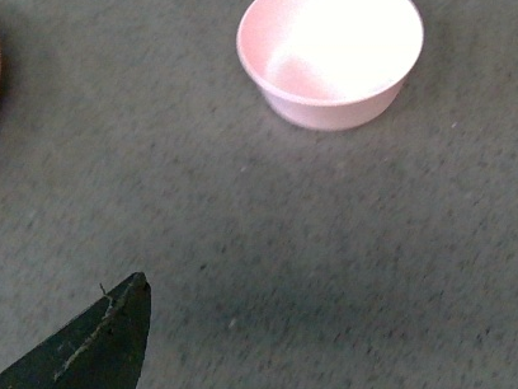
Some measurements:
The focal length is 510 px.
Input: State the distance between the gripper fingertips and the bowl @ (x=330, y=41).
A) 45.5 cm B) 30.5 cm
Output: B)
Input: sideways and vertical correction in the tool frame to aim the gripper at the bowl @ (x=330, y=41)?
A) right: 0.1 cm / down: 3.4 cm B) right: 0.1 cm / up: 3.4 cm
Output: A)
